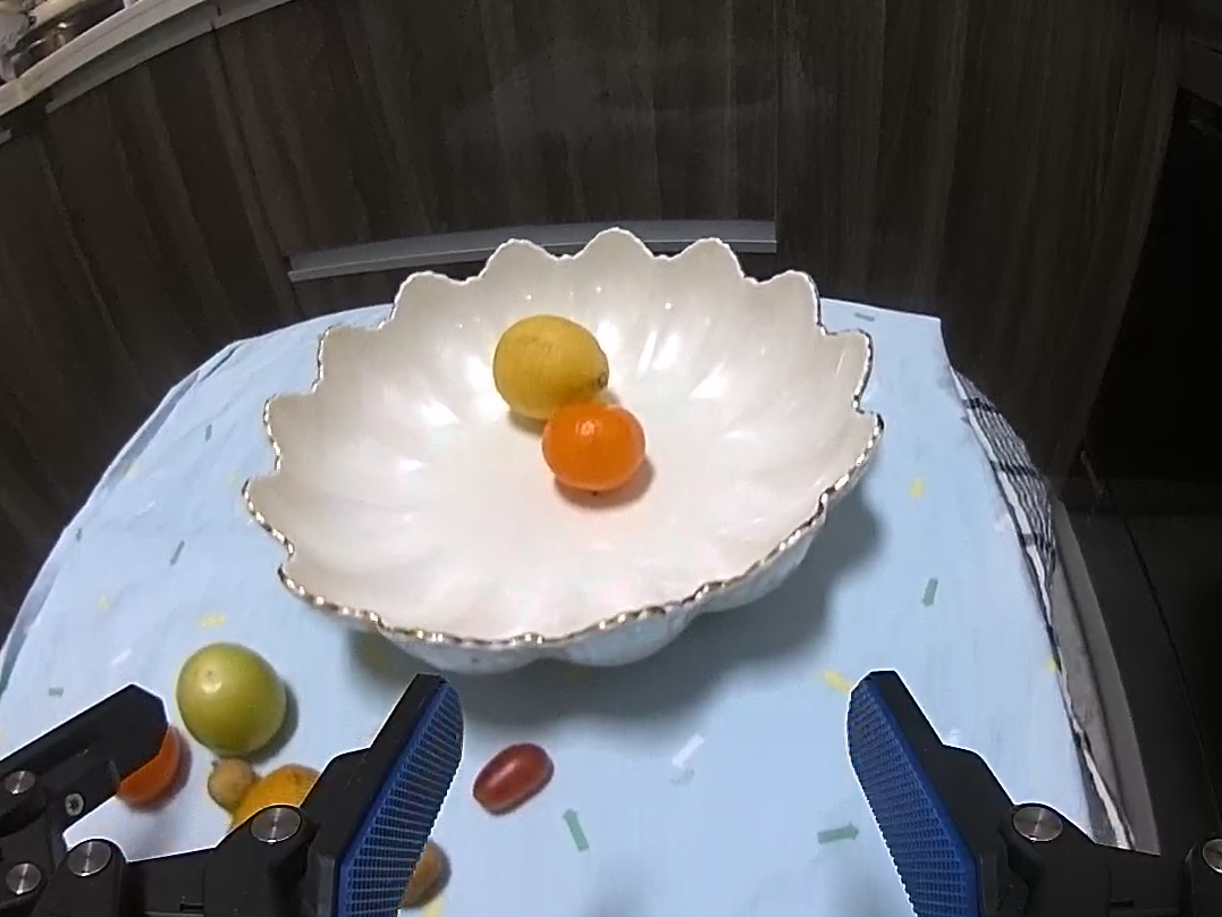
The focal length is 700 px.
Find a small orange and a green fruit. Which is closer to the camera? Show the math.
Small orange: at (596, 451), depth: about 30.7 cm
Green fruit: at (233, 698), depth: about 23.0 cm
Compare the depths: 23.0 < 30.7
Closer to the camera: green fruit
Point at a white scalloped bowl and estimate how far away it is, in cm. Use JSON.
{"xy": [370, 478], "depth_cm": 33.7}
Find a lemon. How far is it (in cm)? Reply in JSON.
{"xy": [549, 363], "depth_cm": 33.5}
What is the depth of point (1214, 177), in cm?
41.6
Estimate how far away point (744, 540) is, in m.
0.295
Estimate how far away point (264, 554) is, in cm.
32.6
